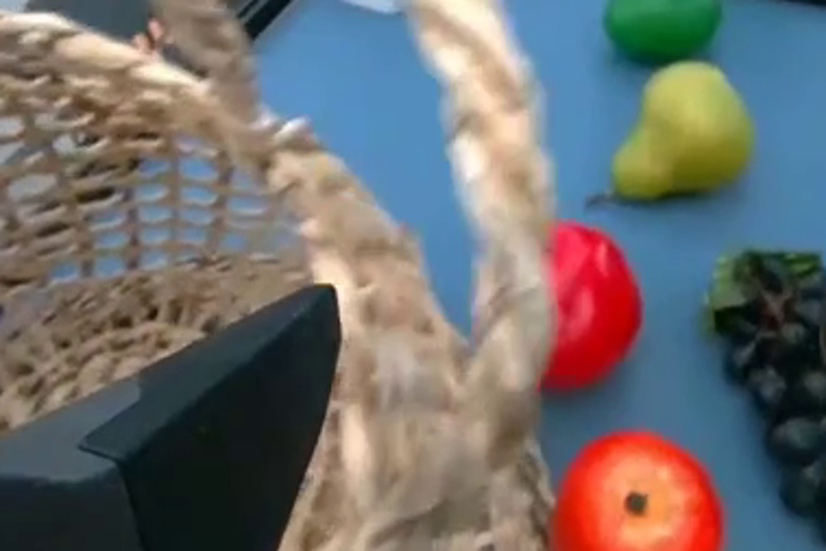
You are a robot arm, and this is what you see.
Question: Is it true that the red round fruit @ column 639, row 510 is anywhere but the left half of the image?
a) yes b) no
Answer: a) yes

Question: If arms enter from the left and right edges of the photo and the nearer arm always does the grasp, should the right arm take the basket @ column 53, row 277?
a) yes b) no
Answer: b) no

